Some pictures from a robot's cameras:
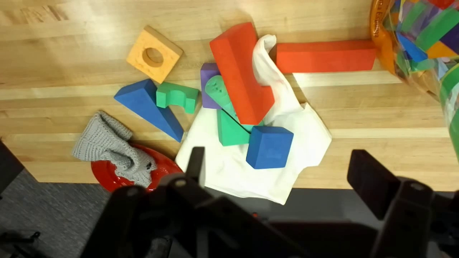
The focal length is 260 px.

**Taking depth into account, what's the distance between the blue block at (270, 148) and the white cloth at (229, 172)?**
5.7 in.

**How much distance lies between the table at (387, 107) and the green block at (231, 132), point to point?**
12.0 in.

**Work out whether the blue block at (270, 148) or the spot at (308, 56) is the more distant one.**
The blue block at (270, 148).

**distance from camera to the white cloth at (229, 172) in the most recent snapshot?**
23.7 in.

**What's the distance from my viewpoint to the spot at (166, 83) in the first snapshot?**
20.9 in.

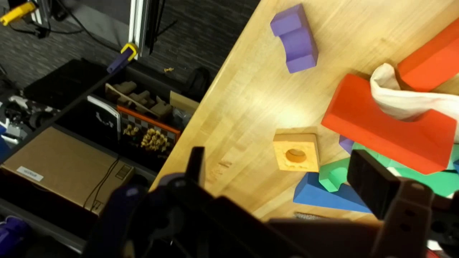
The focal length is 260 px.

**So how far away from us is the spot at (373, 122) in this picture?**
13.4 in.

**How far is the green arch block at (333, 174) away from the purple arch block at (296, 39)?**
10.7 in.

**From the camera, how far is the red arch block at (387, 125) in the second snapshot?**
13.4 in.

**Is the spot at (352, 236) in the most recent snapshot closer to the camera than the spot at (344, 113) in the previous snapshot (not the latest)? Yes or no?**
Yes.

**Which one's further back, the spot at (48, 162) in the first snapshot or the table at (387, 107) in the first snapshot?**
The spot at (48, 162) in the first snapshot.

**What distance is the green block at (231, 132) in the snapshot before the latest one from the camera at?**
20.3 in.

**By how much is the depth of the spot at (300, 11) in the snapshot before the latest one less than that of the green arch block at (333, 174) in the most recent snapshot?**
3.5 in.

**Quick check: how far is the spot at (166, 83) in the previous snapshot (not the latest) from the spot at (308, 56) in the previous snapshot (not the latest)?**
10.9 in.

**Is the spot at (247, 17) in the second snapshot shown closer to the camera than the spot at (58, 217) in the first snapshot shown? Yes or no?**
Yes.

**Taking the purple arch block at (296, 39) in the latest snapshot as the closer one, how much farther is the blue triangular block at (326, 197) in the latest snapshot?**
6.5 in.

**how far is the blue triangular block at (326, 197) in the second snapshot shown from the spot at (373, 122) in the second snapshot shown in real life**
9.1 in.

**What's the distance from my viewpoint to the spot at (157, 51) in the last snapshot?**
66.1 in.

